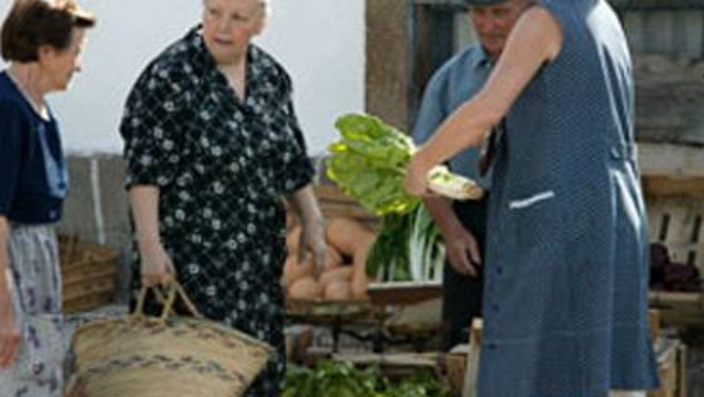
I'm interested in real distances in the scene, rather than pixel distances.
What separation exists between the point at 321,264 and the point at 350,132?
0.47 metres

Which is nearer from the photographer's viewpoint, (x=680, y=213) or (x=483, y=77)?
(x=483, y=77)

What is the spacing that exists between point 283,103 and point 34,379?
1253mm

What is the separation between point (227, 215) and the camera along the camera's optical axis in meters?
6.54

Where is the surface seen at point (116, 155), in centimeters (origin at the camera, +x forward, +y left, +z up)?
(937, 102, 18)

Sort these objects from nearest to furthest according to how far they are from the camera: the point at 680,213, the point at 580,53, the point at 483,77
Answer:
the point at 580,53, the point at 483,77, the point at 680,213

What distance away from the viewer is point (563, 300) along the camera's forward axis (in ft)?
19.3

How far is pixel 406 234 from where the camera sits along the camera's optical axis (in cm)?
808

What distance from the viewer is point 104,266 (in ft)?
30.0

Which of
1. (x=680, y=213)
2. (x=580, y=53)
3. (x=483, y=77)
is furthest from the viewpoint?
(x=680, y=213)

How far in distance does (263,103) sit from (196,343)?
843mm

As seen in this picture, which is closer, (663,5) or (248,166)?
(248,166)

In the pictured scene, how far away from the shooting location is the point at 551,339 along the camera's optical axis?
5.88m

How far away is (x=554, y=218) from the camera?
5.86 meters

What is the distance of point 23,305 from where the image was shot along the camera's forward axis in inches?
237

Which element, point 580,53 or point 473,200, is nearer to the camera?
point 580,53

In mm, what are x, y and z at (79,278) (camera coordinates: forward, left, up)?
(8913, 1126, -331)

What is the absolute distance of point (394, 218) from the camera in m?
8.11

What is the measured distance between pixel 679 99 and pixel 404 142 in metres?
2.15

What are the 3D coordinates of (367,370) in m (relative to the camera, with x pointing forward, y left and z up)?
(6.95, -0.05, -0.55)

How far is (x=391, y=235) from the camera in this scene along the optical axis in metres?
8.11

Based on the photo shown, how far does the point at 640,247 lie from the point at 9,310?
175 centimetres

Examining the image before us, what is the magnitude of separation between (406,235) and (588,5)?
2.34m
